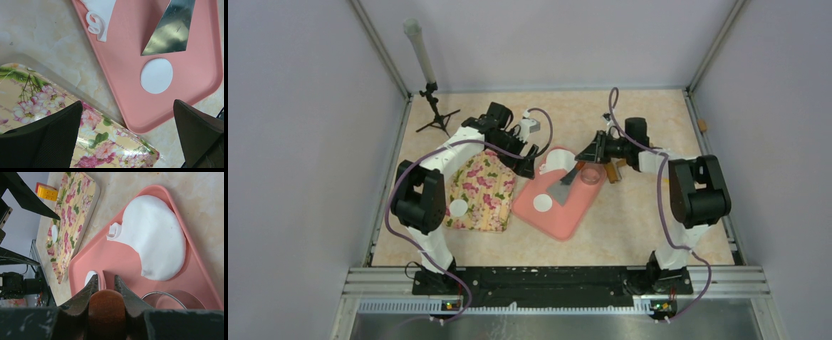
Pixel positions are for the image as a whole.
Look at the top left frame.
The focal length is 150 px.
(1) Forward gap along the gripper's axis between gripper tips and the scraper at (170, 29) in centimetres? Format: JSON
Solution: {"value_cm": 12.3}
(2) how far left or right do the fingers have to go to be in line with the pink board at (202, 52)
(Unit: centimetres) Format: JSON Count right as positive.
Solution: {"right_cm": 13.7}
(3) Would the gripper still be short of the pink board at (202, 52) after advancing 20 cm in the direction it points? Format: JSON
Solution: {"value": false}
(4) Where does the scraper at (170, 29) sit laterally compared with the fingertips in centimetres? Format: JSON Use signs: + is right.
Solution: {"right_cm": 6.1}
